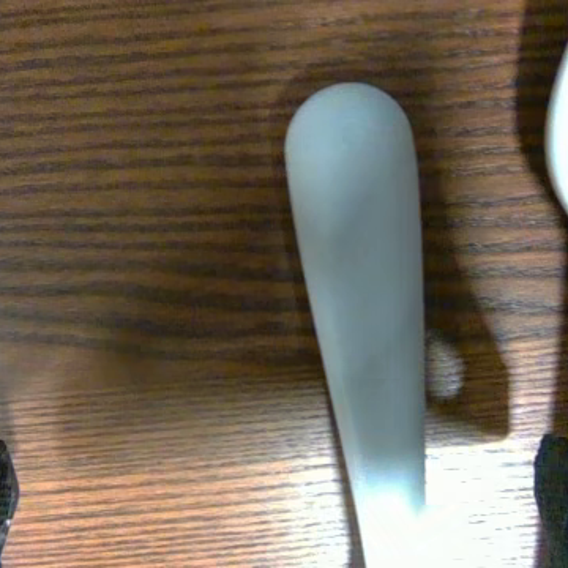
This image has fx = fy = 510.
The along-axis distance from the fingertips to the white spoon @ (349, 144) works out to 1.6 cm.
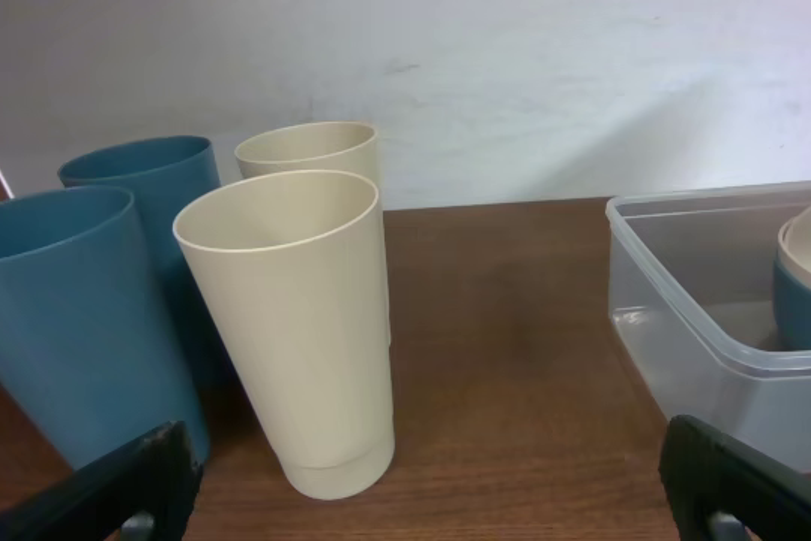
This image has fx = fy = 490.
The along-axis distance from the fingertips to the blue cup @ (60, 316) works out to 10.9 cm.
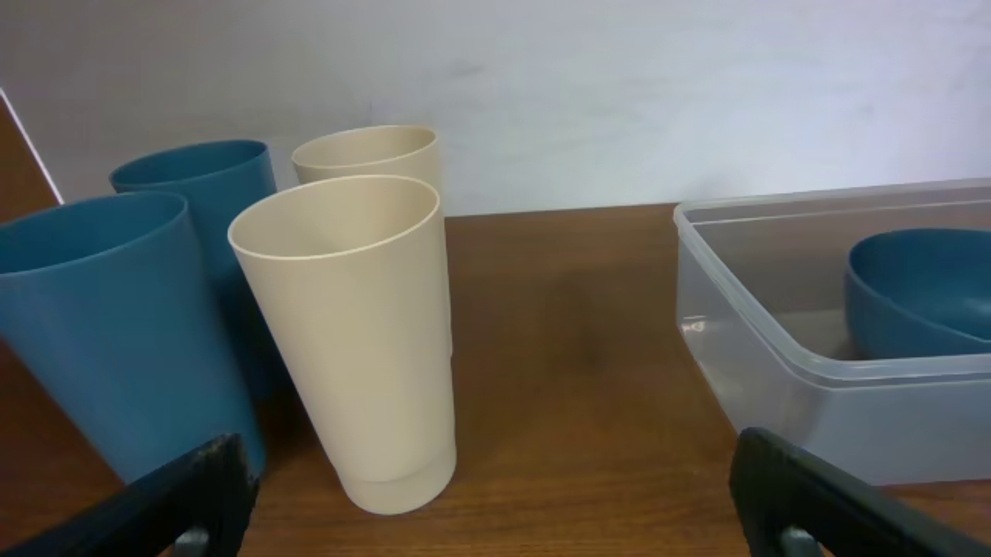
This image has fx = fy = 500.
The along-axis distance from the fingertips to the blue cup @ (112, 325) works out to 10.9 cm.
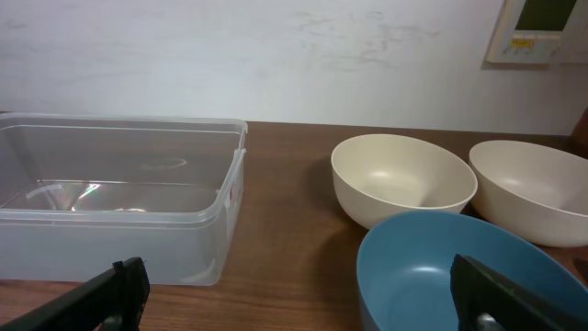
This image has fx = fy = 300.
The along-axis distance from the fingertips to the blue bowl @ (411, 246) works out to 15.7 cm.
